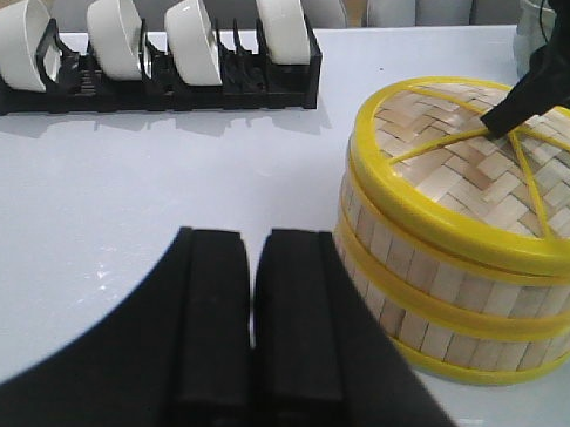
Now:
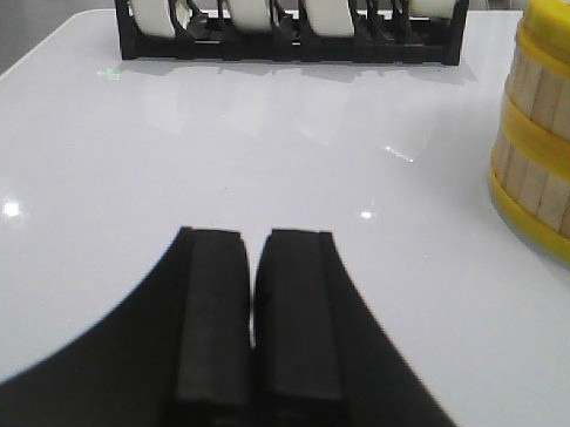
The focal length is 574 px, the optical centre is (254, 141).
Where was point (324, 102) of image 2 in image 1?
[196, 165]
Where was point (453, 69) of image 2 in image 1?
[312, 114]
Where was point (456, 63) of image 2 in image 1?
[314, 107]
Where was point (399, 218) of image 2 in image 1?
hidden
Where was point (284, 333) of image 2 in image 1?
on the gripper
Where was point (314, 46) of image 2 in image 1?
[186, 95]
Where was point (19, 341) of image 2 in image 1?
out of view
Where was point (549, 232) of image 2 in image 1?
hidden
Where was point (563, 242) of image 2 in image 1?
hidden
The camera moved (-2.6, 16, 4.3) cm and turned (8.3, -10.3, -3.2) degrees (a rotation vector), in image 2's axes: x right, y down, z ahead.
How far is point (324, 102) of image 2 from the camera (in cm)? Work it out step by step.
Same point in image 1: (196, 165)
Lens distortion: small
Corrected for the turn = (196, 165) rotated by (-8.3, 10.3, 3.2) degrees = (296, 249)
Shift in y = 249 - 102 = 147 px
Pixels from centre = 249 - 141 = 108 px
Depth = (focal length × move down - pixels from centre × move ahead) / shift = (574 × 16 - 108 × 4.3) / 147 = (9184 - 464.4) / 147 = 8719.6 / 147 = 59.3 cm
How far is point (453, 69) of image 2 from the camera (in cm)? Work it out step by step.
Same point in image 1: (312, 114)
Lens distortion: small
Corrected for the turn = (312, 114) rotated by (-8.3, 10.3, 3.2) degrees = (419, 204)
Shift in y = 204 - 69 = 135 px
Pixels from centre = 204 - 141 = 63 px
Depth = (focal length × move down - pixels from centre × move ahead) / shift = (574 × 16 - 63 × 4.3) / 135 = (9184 - 270.9) / 135 = 8913.1 / 135 = 66.0 cm
